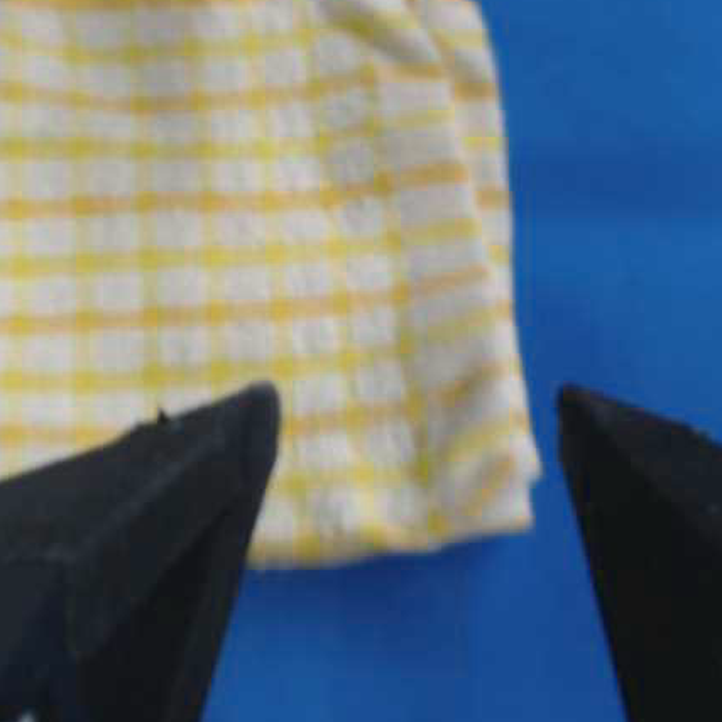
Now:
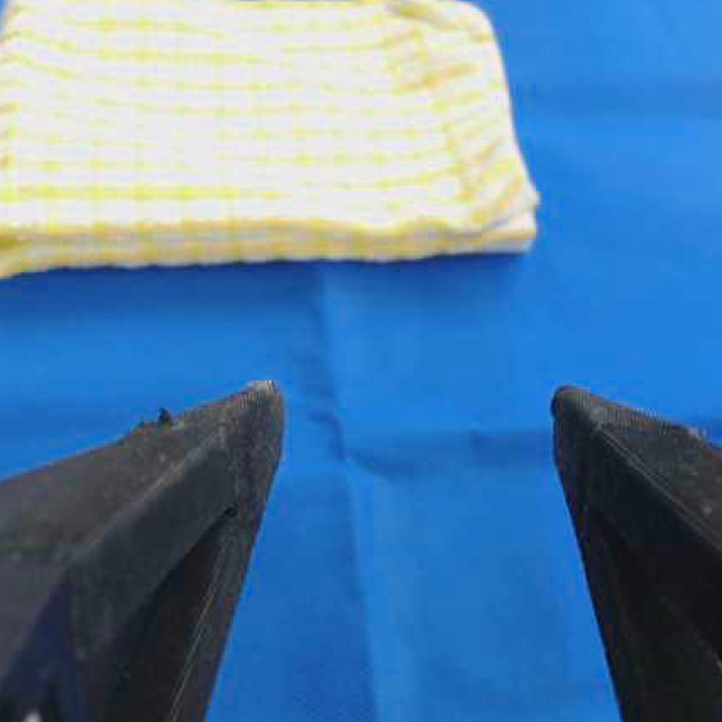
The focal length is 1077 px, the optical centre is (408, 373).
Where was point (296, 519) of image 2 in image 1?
out of view
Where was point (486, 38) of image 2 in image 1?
[482, 93]
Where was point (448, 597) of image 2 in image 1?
out of view
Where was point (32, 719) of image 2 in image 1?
on the gripper
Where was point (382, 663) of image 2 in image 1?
out of view
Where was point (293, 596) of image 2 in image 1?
out of view
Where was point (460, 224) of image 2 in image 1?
[408, 537]
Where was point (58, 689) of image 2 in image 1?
on the gripper
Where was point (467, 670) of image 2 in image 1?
out of view
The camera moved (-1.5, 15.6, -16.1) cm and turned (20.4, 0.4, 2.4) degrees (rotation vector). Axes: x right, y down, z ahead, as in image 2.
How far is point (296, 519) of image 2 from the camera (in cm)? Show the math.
Match in image 1: out of view, so can't triangulate
Depth ≈ 30.2 cm
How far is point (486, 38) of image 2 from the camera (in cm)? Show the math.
Match in image 1: (482, 93)
Lens distortion: small
Corrected for the turn = (482, 93) rotated by (-20.4, -0.4, -2.4) degrees = (469, 480)
Shift in y = 480 - 38 = 442 px
Pixels from centre = 480 - 373 = 107 px
Depth = (focal length × move down - pixels from centre × move ahead) / shift = (1077 × 15.6 - 107 × (-16.1)) / 442 = (16801.2 - (-1722.7)) / 442 = 18523.9 / 442 = 41.9 cm
